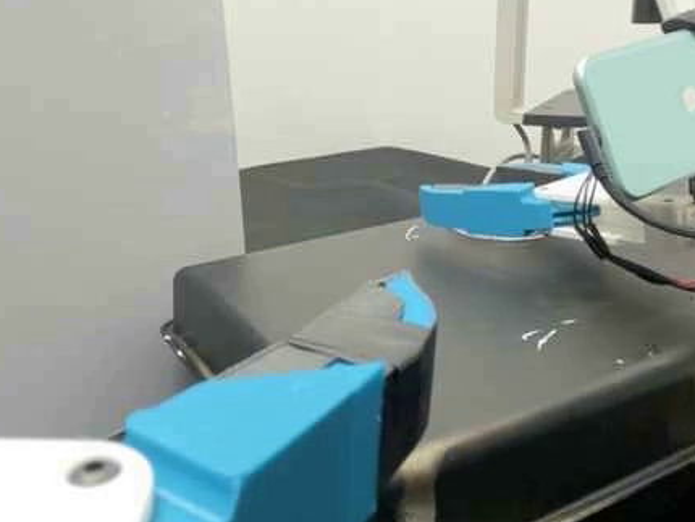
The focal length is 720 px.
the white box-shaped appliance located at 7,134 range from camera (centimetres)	43
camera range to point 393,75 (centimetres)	149
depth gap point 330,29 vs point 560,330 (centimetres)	103
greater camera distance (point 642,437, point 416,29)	point 416,29
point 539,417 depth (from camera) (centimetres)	33
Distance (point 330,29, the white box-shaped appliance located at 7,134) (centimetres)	109
